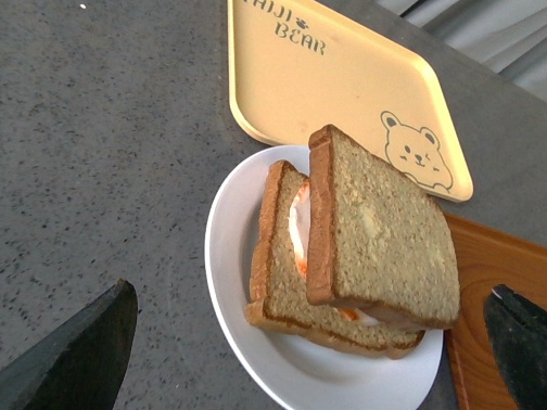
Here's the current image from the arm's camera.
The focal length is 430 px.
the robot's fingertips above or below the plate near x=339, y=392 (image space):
above
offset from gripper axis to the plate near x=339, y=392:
right by 3.4 centimetres, then down by 15.9 centimetres
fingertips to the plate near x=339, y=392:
18.6 centimetres
